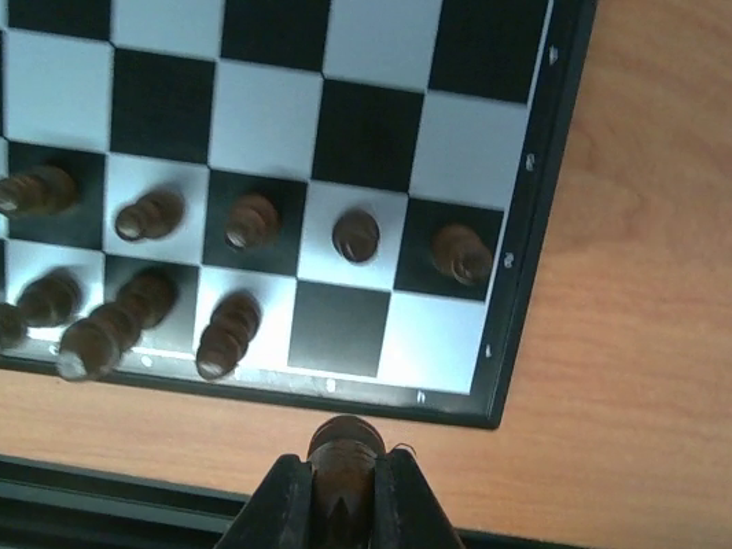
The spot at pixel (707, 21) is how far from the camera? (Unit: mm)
182 mm.
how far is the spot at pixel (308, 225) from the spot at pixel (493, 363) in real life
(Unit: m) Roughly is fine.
It comes to 0.08 m.
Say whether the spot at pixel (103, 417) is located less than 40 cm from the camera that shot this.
Yes.
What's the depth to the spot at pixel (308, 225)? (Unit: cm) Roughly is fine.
17 cm, roughly.
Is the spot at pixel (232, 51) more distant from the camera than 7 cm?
Yes.
